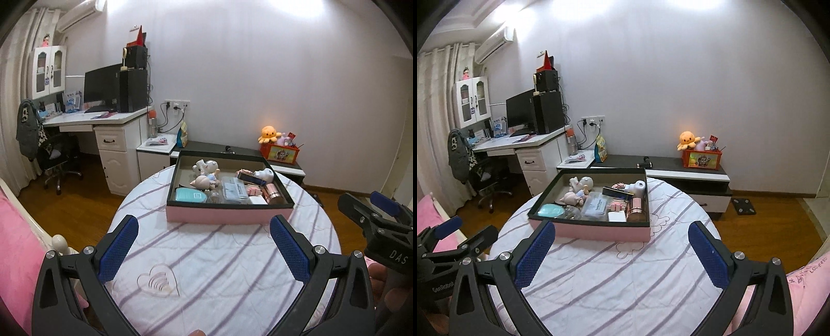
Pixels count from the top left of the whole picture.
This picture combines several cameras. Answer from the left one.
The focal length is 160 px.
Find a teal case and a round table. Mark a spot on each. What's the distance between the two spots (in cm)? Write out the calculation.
Teal case: at (191, 194), depth ≈ 34.5 cm
Round table: at (232, 258), depth ≈ 25.4 cm
Offset across the image ≈ 13.3 cm
Depth offset = 34.5 − 25.4 = 9.1 cm
Total distance = √(offset across the image² + depth offset²) = √(13.3² + 9.1²) = 16.1 cm
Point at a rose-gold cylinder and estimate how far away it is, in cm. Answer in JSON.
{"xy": [272, 191], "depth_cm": 36.3}
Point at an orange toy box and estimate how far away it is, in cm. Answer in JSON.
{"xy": [280, 154], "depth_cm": 129.4}
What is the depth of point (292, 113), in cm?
129.2
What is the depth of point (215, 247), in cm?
27.5
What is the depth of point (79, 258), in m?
0.05
